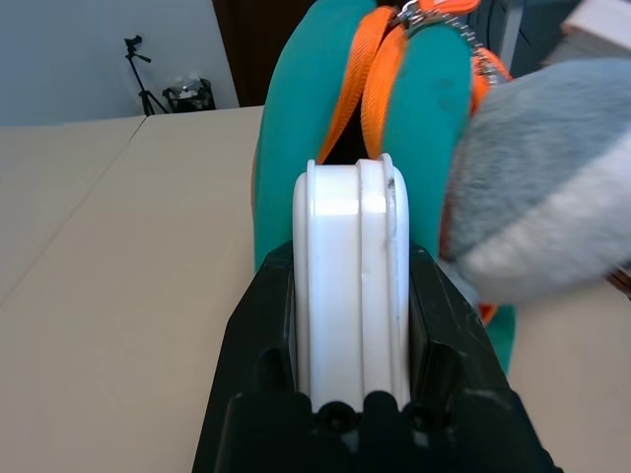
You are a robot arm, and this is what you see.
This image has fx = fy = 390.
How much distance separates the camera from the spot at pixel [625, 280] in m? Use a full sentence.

The camera sees the spot at pixel [625, 280] at a depth of 0.319m.

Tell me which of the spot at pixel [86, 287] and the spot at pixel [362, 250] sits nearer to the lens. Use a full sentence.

Comparing how far the spot at pixel [86, 287] and the spot at pixel [362, 250] are from the camera, the nearer is the spot at pixel [362, 250].

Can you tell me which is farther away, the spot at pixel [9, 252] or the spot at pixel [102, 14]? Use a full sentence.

Between the spot at pixel [102, 14] and the spot at pixel [9, 252], the one that lies farther from the camera is the spot at pixel [102, 14].

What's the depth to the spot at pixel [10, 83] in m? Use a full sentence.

In this image, the depth of the spot at pixel [10, 83] is roughly 1.495m.

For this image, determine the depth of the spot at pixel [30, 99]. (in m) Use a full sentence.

The spot at pixel [30, 99] lies at roughly 1.584m from the camera.

